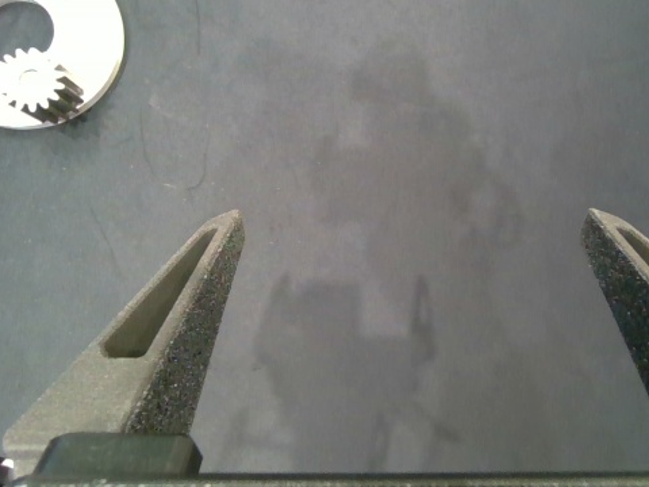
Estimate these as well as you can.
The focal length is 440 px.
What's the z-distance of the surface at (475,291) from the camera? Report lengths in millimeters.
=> 335mm
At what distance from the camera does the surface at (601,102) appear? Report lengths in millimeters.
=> 345mm
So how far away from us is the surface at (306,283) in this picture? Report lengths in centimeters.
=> 33.4cm
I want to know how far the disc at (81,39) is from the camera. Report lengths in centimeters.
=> 33.5cm
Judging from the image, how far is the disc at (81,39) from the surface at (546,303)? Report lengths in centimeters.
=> 40.2cm
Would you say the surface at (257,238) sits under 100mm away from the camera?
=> no
